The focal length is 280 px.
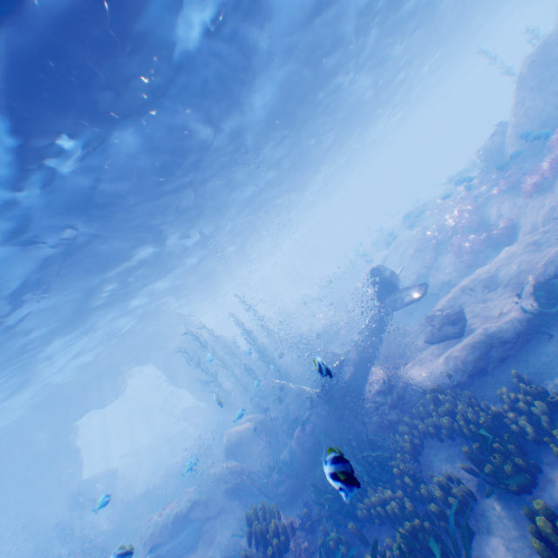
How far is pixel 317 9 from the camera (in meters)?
10.6

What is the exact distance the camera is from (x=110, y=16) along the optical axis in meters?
6.16

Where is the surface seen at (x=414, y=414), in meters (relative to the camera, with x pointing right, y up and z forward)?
(4.23, -4.23, 8.70)

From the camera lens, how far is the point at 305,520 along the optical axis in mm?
7910

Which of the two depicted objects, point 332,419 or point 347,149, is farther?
point 347,149

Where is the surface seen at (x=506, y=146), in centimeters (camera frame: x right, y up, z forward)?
(1359, 787, 1662)

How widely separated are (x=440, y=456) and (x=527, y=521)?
7.39 ft

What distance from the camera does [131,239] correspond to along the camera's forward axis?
45.7ft

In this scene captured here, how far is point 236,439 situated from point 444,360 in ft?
37.2

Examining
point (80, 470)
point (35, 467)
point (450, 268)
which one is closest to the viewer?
point (450, 268)

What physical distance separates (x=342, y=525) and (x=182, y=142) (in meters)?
13.5

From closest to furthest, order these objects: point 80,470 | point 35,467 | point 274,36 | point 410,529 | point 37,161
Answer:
point 410,529
point 37,161
point 274,36
point 35,467
point 80,470

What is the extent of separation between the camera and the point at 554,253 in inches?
338

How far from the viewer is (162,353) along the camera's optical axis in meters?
32.1

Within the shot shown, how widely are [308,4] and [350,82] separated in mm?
9138

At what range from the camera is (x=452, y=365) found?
27.5 ft

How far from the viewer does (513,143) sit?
53.2ft

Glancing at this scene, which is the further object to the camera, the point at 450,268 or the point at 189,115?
the point at 450,268

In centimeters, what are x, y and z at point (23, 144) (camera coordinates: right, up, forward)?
(-636, 335, 693)

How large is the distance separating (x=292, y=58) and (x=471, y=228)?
14.4 m

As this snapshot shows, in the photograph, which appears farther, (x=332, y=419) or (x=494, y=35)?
(x=494, y=35)

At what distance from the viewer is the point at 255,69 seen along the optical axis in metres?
10.8

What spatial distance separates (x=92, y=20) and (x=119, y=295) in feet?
50.3
